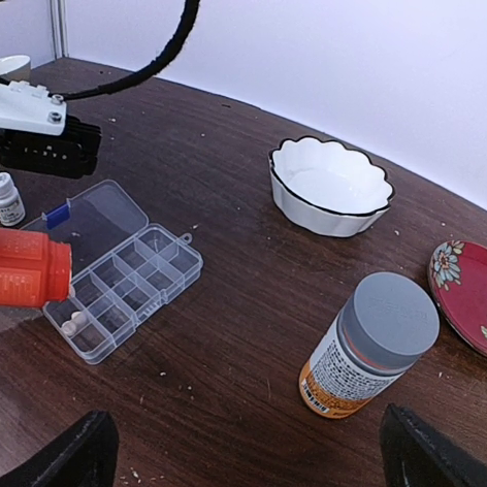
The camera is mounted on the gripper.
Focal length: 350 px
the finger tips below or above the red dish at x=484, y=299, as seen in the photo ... below
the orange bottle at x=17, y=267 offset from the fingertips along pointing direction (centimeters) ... 10.2
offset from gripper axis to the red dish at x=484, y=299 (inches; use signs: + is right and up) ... [10.2, -3.7]
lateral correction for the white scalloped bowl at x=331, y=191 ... right
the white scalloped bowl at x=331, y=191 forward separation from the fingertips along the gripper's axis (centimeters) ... 32.7
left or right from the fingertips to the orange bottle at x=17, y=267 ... left
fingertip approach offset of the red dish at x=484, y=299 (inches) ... 8.0
